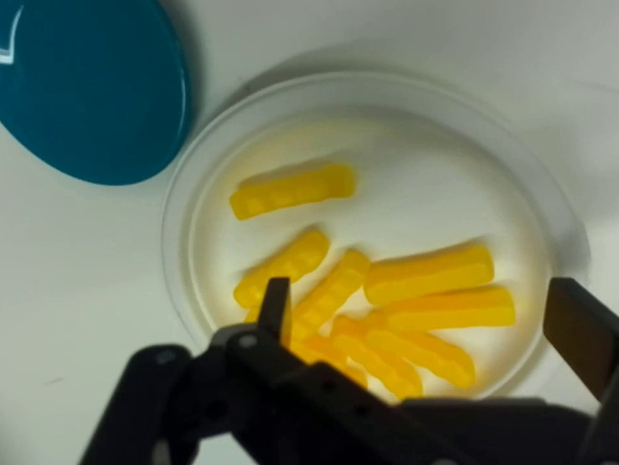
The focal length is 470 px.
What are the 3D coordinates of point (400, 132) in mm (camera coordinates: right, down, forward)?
(34, -37, 175)

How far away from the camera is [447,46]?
159 mm

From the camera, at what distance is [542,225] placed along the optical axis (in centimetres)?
17.7

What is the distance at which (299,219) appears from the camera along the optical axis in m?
0.204

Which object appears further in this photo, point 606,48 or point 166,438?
point 606,48

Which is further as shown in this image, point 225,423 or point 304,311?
point 304,311

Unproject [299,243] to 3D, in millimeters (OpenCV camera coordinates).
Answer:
(-4, 5, 207)

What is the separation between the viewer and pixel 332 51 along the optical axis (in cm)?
16.9

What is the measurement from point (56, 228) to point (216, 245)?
0.088 meters

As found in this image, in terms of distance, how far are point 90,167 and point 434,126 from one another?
0.490 ft

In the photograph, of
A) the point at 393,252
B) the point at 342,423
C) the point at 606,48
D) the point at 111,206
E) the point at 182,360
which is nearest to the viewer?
the point at 342,423

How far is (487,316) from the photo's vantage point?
193mm

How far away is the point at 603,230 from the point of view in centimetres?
17.6

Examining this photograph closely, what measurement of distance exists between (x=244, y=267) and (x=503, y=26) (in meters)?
0.145

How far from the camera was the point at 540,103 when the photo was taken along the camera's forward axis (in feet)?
0.525

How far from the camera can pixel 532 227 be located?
179 millimetres

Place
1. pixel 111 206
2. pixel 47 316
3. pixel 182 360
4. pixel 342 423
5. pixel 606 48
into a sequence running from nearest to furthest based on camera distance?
pixel 342 423
pixel 182 360
pixel 606 48
pixel 111 206
pixel 47 316

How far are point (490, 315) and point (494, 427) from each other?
112 millimetres

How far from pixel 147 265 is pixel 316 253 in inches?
3.63

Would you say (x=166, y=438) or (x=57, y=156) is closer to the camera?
(x=166, y=438)

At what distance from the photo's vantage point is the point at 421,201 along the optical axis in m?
0.187

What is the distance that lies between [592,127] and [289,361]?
132 millimetres

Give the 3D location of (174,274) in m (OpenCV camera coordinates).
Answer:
(-0.065, 0.020, 0.231)
